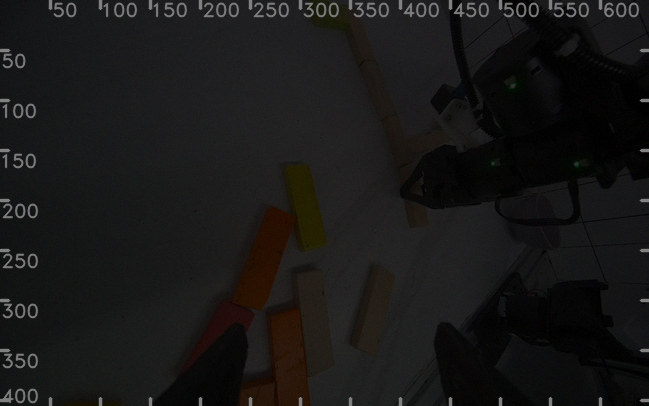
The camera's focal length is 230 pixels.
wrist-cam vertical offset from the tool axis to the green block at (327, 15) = 6.6 inches up
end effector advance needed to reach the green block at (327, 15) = 13.7 inches
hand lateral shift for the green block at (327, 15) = 0.4 inches left
